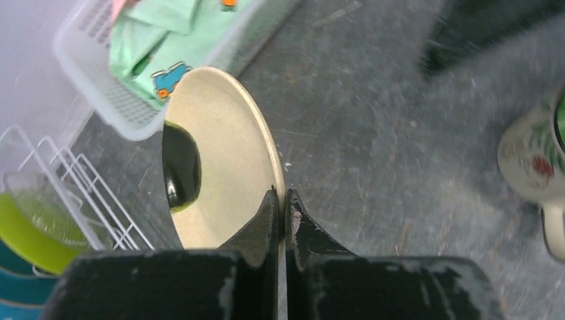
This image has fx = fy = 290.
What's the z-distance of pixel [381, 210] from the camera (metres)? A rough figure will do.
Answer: 0.33 metres.
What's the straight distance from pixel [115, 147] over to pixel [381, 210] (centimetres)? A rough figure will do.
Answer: 43 centimetres.
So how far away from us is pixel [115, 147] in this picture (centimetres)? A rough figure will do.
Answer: 48 centimetres.
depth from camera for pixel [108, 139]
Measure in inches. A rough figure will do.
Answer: 19 inches.
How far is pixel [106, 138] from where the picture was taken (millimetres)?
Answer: 489 millimetres.
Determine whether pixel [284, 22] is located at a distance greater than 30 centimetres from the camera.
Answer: Yes.
